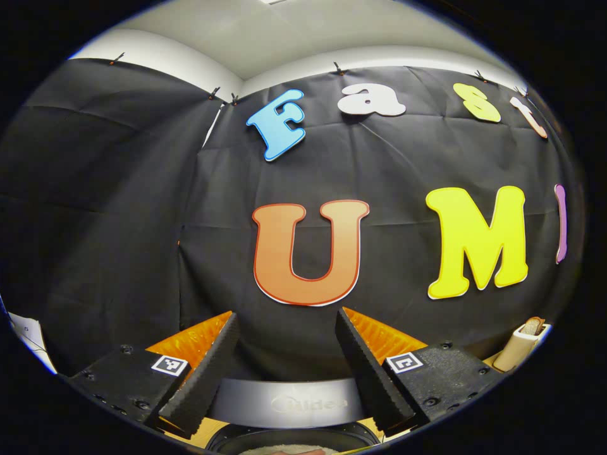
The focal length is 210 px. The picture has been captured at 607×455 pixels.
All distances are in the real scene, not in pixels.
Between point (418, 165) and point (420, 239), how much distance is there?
0.667 ft

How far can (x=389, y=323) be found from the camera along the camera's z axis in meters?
0.367

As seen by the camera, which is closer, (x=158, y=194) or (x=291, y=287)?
(x=291, y=287)

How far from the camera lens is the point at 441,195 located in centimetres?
37.8

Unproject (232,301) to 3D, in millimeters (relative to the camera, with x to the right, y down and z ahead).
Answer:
(-180, 217, 463)

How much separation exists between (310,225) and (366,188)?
0.172 metres

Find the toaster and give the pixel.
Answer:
(519, 344)

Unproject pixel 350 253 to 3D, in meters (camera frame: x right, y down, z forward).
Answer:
(0.106, 0.066, 0.437)

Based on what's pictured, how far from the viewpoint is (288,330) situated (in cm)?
41.4

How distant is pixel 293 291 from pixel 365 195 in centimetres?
30.7

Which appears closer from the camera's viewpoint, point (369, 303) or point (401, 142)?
point (369, 303)

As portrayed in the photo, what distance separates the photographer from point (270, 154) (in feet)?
1.932

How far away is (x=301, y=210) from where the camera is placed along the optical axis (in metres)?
0.501

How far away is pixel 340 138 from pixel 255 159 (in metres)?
0.282

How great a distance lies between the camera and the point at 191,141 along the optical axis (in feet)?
2.056

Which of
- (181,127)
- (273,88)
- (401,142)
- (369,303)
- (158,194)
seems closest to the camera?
(369,303)

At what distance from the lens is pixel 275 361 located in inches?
16.21

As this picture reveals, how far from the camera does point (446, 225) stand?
0.366 metres
